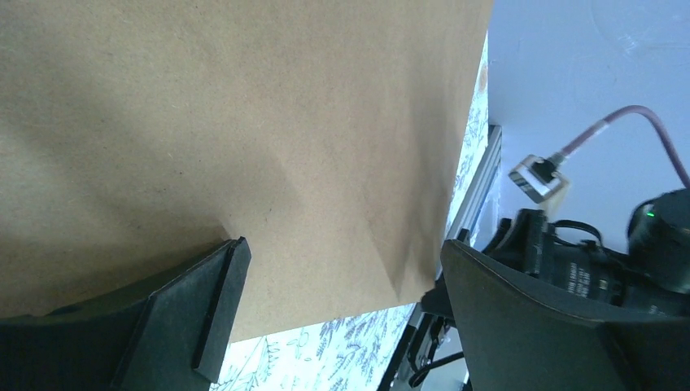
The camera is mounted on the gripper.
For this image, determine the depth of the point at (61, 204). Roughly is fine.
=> 10 centimetres
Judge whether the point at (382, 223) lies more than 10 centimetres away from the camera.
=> yep
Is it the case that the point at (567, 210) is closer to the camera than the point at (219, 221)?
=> nope
